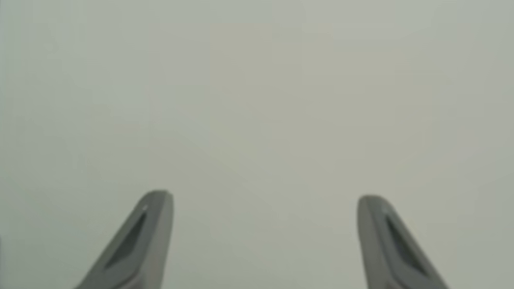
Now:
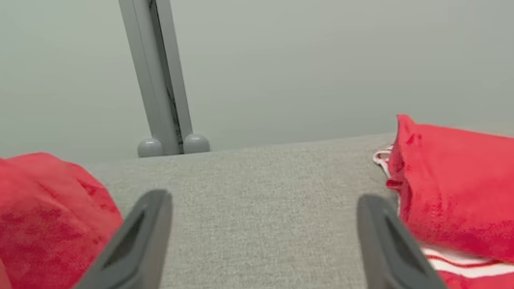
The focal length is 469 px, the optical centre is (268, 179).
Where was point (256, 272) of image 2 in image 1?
out of view
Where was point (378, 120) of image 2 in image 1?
[216, 275]
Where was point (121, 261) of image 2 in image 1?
on the gripper
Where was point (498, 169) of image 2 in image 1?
out of view
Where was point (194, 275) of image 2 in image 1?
out of view
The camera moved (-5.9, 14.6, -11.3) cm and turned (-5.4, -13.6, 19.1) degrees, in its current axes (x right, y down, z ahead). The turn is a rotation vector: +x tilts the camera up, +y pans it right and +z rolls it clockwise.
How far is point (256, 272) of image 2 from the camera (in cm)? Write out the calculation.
Same point in image 1: out of view, so can't triangulate
Depth: about 26.8 cm
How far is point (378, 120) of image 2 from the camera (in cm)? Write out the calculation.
Same point in image 1: (216, 275)
Lens distortion: small
With the camera's turn undone = (216, 275) rotated by (5.4, 13.6, -19.1) degrees = (353, 224)
Shift in y = 224 - 120 = 104 px
Pixels from centre = 224 - 179 = 45 px
Depth = (focal length * move down - pixels from centre * move ahead) / shift = (469 * 14.6 - 45 * (-11.3)) / 104 = (6847.4 - (-508.5)) / 104 = 7355.9 / 104 = 70.7 cm
